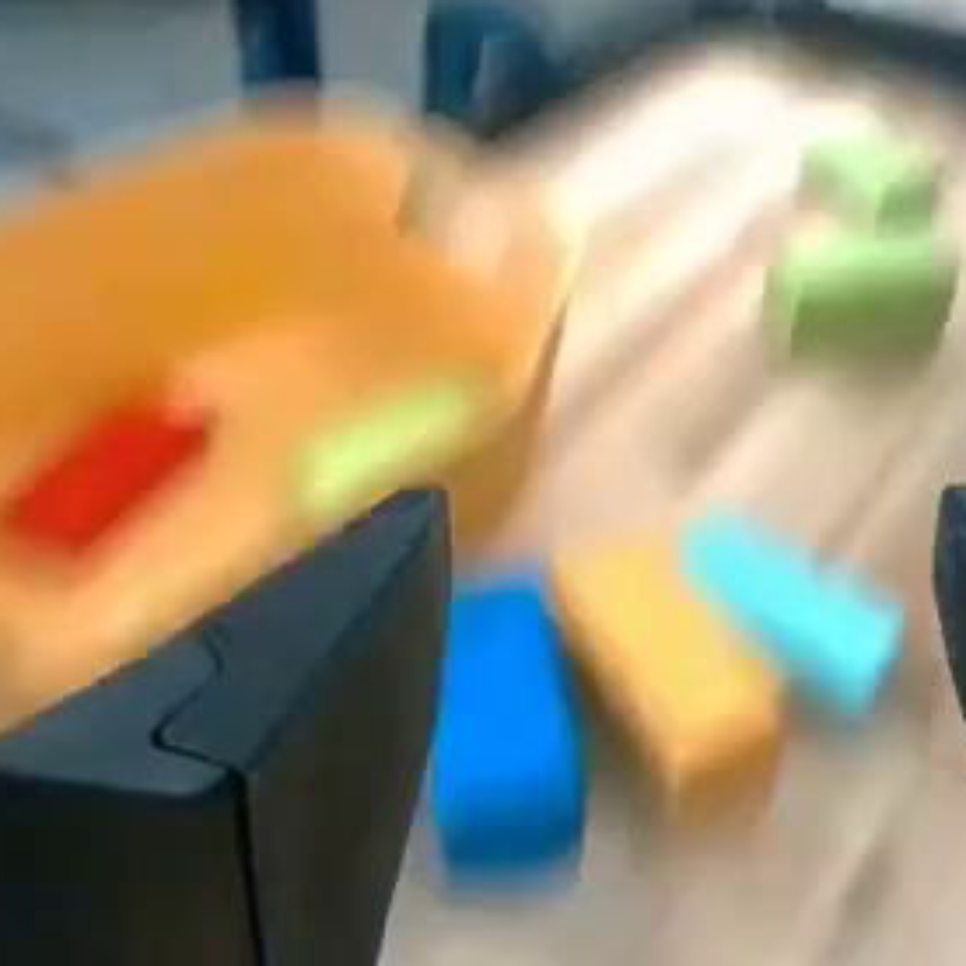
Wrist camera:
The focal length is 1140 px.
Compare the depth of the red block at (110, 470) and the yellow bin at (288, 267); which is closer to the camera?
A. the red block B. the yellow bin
A. the red block
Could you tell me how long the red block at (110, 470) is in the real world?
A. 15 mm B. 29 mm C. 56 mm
C. 56 mm
